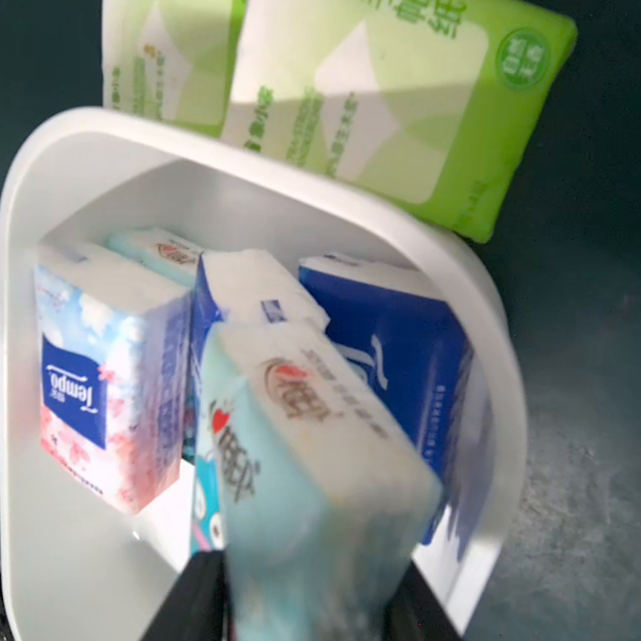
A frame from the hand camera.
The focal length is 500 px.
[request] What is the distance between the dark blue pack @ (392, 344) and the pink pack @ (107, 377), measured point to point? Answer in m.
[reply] 0.088
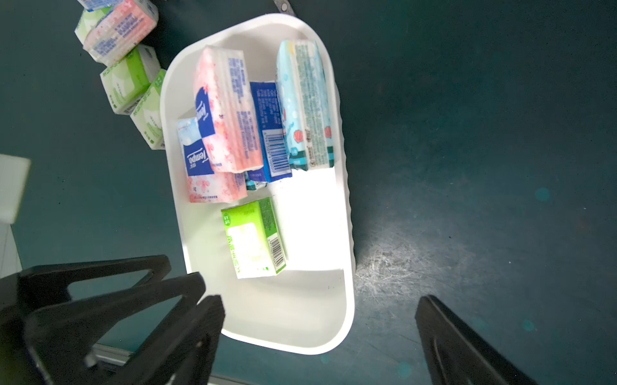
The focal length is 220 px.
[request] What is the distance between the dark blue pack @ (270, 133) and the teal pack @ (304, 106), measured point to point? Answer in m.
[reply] 0.050
